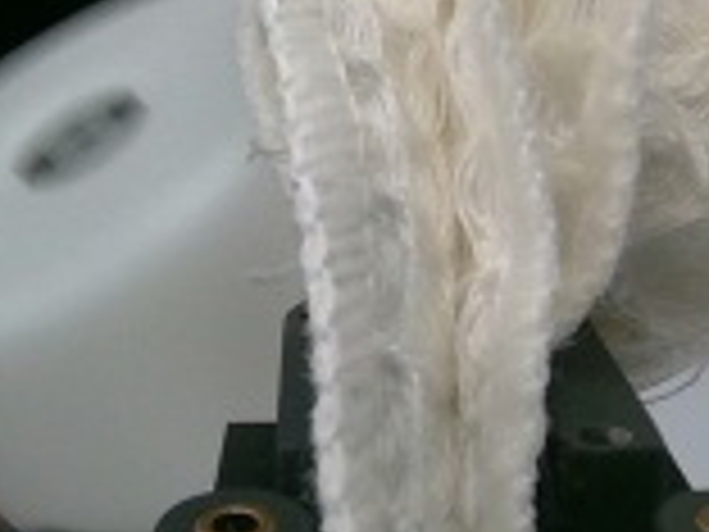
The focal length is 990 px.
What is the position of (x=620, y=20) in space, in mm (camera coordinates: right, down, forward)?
(24, -22, 89)

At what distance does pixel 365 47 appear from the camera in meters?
0.082

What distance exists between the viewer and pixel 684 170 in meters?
0.100

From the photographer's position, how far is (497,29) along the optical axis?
0.082m

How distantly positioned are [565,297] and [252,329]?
5.7 centimetres

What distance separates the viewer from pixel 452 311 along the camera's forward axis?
8.0 centimetres

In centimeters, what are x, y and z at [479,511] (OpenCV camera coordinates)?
(1.0, 1.9, 7.6)

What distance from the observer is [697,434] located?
0.720 ft

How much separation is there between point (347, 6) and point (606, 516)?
0.151 ft

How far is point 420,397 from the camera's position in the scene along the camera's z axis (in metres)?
0.077

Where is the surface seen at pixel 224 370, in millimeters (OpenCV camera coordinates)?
(-18, 14, 134)

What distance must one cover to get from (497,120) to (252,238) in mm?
55

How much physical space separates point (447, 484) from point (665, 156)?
0.044 m

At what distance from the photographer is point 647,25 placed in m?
0.089

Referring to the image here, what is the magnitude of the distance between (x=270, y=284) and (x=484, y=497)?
0.204ft

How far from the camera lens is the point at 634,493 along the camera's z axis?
0.076 m

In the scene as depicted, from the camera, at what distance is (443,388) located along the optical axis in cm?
7.8
